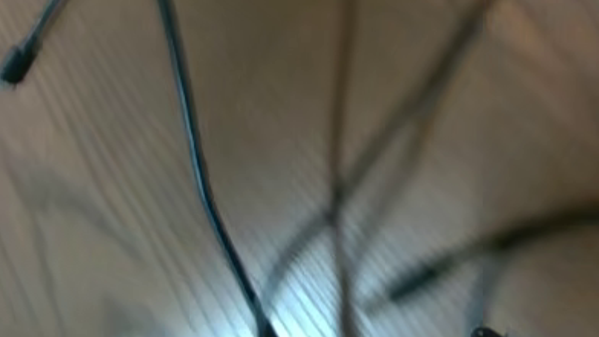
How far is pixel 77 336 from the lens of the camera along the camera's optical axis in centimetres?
25.9

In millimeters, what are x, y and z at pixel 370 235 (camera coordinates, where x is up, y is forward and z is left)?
(-29, 208, -30)

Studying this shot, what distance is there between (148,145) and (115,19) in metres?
0.073

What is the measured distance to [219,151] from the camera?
23.7 centimetres

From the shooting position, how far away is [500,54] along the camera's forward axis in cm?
19.7

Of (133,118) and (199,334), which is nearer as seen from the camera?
(199,334)

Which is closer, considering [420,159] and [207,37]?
[420,159]

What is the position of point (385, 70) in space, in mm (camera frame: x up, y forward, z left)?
(40, 212, -36)

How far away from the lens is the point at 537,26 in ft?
0.636

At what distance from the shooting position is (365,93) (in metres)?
0.215

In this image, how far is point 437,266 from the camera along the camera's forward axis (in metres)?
0.198

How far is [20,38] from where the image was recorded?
290 mm

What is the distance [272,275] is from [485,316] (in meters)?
0.090

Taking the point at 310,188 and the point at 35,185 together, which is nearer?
the point at 310,188

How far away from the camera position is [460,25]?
204mm

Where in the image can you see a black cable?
(205, 194)

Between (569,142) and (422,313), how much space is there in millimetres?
85

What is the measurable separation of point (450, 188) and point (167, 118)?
0.458 ft
